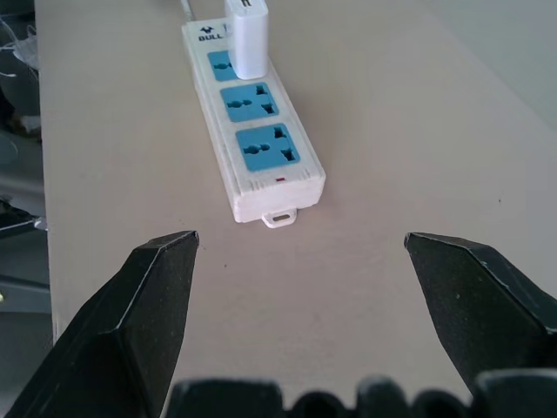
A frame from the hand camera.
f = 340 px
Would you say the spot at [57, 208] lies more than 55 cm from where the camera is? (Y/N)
N

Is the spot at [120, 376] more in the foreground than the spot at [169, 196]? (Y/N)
Y

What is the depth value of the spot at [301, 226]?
The camera depth at the spot at [301, 226] is 23.3 cm.

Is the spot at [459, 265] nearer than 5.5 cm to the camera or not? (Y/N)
N

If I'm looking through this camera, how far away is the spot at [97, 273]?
The range from the camera to the spot at [97, 273] is 20.3 cm.

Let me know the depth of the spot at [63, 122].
Relative to the camera, the spot at [63, 122] sits at a depth of 25.9 cm.

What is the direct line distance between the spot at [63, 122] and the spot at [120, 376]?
The spot at [63, 122] and the spot at [120, 376] sit about 25.7 cm from each other.

